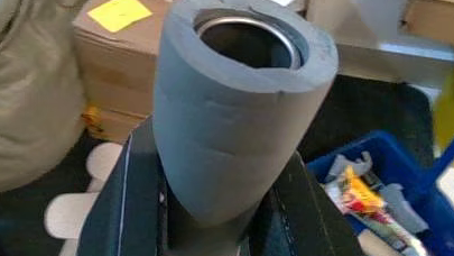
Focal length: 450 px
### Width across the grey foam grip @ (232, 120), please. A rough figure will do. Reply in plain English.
roughly 1 in

